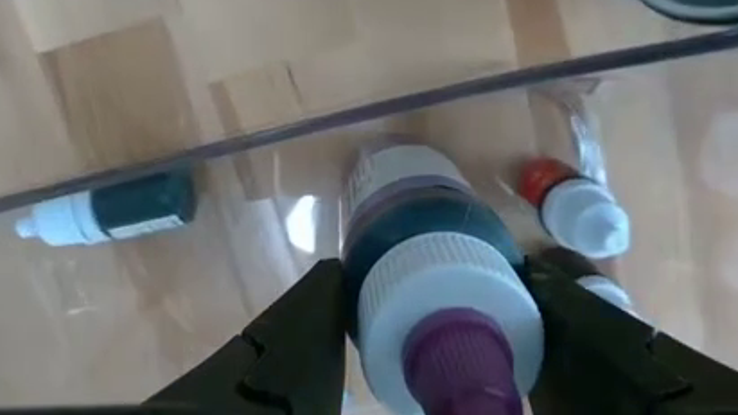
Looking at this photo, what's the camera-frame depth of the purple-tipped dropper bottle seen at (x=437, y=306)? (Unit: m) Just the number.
0.086
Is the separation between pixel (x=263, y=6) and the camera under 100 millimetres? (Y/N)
N.
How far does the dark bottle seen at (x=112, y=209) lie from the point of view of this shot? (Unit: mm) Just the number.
163
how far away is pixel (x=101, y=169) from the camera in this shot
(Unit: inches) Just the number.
7.1
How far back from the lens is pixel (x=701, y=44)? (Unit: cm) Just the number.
17.3
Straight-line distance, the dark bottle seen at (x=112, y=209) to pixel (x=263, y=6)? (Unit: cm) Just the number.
7.1
